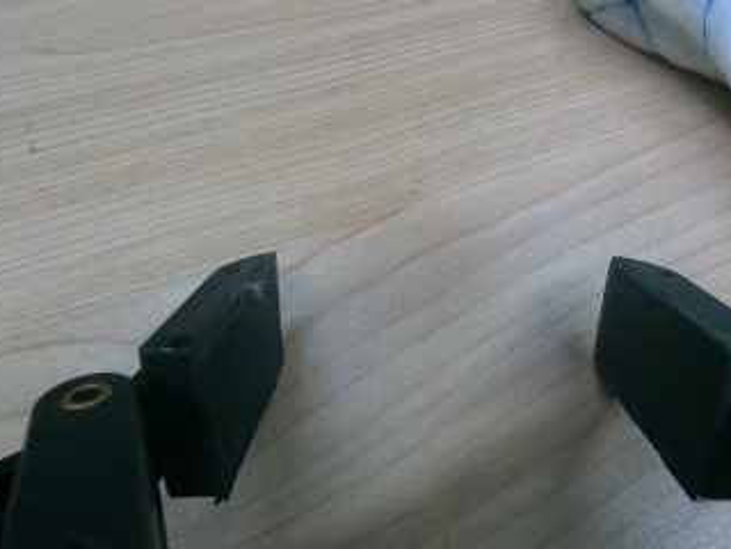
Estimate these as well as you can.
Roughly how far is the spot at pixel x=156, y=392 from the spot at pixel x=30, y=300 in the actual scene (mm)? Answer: 71
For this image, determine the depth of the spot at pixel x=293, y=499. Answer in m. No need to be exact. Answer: 0.09
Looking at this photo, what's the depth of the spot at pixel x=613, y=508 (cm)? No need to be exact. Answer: 9
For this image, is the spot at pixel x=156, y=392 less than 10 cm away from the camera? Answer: Yes.
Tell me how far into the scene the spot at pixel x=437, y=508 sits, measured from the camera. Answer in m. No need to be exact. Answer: 0.09
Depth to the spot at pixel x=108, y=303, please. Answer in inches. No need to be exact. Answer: 4
